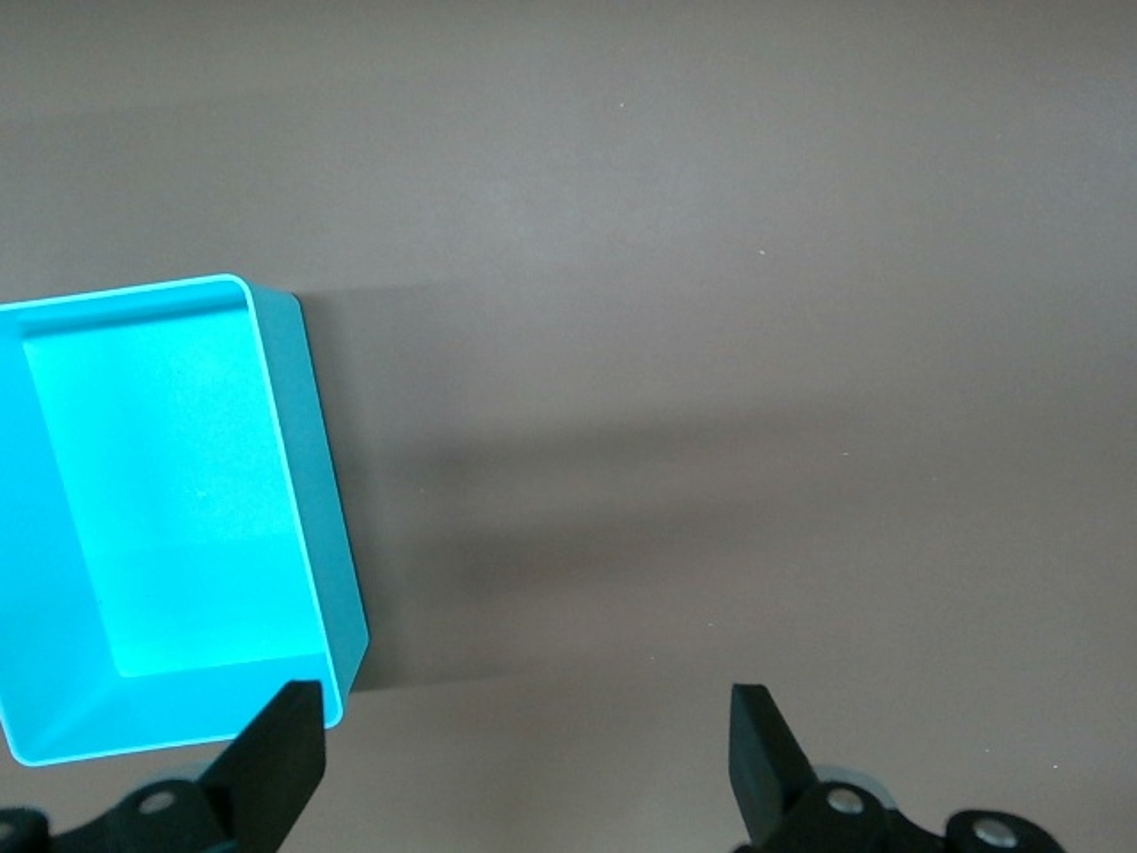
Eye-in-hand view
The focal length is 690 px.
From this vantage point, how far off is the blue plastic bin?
0.568 m

